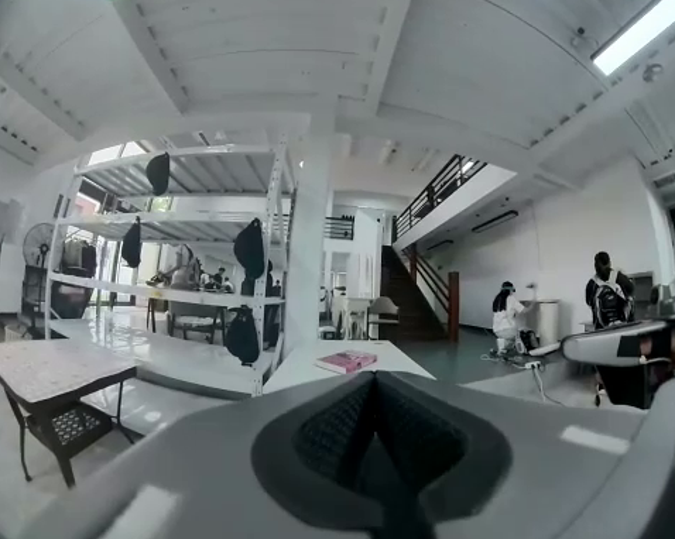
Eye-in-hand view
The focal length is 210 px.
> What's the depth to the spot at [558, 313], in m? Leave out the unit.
2.13
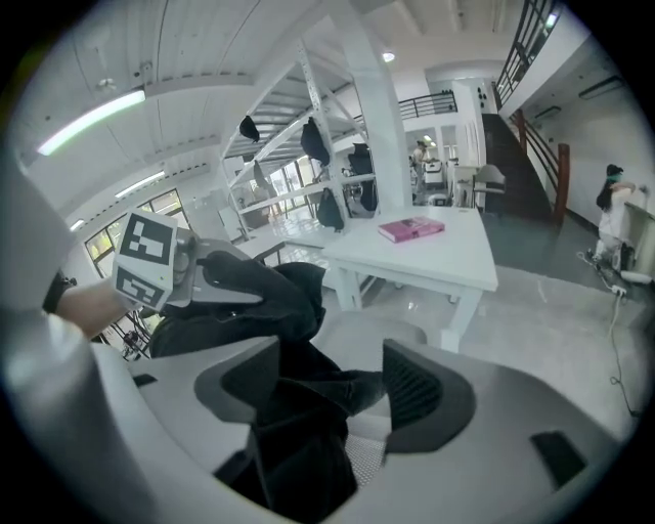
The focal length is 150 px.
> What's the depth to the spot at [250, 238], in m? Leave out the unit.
2.19
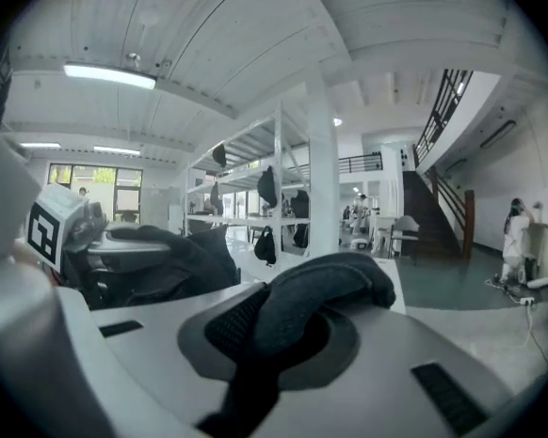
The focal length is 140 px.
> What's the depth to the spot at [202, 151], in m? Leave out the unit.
3.16
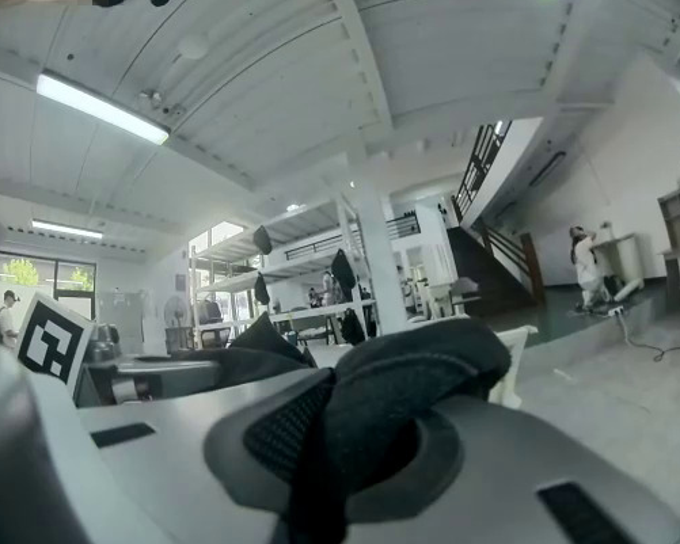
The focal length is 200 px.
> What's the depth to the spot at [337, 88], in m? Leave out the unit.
1.46
